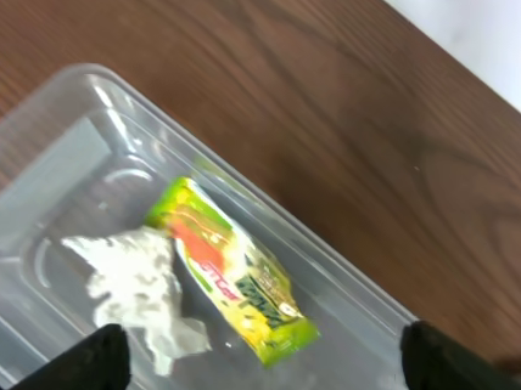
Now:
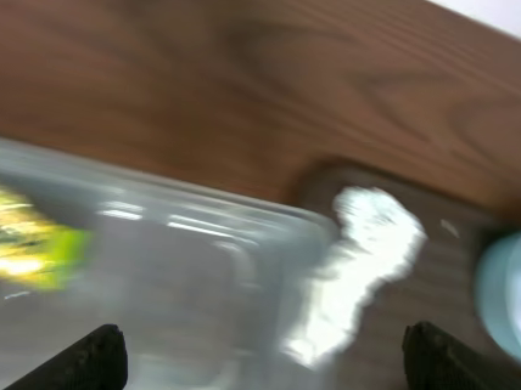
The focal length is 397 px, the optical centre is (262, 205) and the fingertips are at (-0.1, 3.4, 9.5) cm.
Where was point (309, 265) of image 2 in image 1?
out of view
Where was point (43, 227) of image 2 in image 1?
[295, 314]
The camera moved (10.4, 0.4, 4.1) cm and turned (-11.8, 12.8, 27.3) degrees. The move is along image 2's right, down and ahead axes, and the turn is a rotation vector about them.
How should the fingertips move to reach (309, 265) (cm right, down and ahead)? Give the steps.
Same point in image 1: out of view, so can't triangulate
Depth ~ 29.2 cm
Right of the camera = (x - centre x) * depth / focal length = (309 - 262) * 29.2 / 397 = 3.5 cm
Down from the camera = (y - centre y) * depth / focal length = (265 - 205) * 29.2 / 397 = 4.4 cm
From the fingertips = (right, down, depth) - fingertips = (3.5, 4.4, 29.2) - (-0.1, 3.4, 9.5) = (3.6, 1.0, 19.7) cm
Between the fingers? no
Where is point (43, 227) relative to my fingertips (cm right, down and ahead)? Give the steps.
Same point in image 1: (295, 314)
Lens distortion: small
Without the rotation = (295, 314) rotated by (11.8, -12.8, -27.3) degrees = (235, 226)
Parallax in x = 235 - 43 = 192 px
Pixels from centre = 235 - 262 = -27 px
Depth = (focal length * move right - pixels from centre * move ahead) / parallax = (397 * 10.4 - (-27) * 4.1) / 192 = (4128.8 - (-110.7)) / 192 = 4239.5 / 192 = 22.1 cm
Right of the camera = (x - centre x) * depth / focal length = (43 - 262) * 22.1 / 397 = -12.2 cm
Down from the camera = (y - centre y) * depth / focal length = (227 - 205) * 22.1 / 397 = 1.2 cm
From the fingertips = (right, down, depth) - fingertips = (-12.2, 1.2, 22.1) - (-0.1, 3.4, 9.5) = (-12.1, -2.2, 12.6) cm
Between the fingers? no
